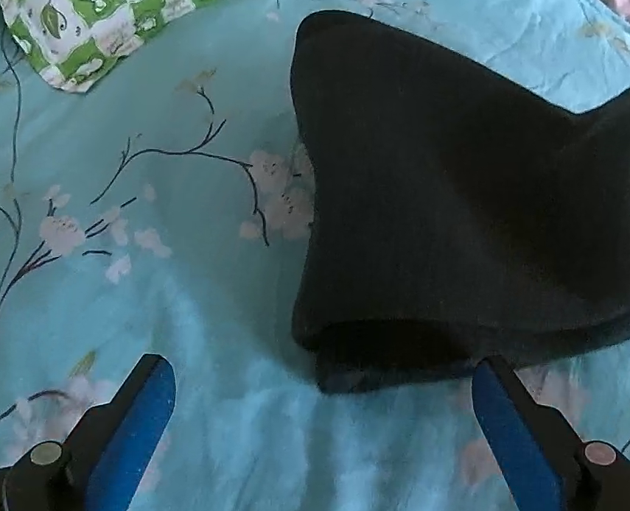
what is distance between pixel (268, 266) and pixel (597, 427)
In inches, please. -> 6.5
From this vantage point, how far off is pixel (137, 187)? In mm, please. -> 208
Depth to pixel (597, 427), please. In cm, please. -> 16.4
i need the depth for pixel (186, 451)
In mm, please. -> 141
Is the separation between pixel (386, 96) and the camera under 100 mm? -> no
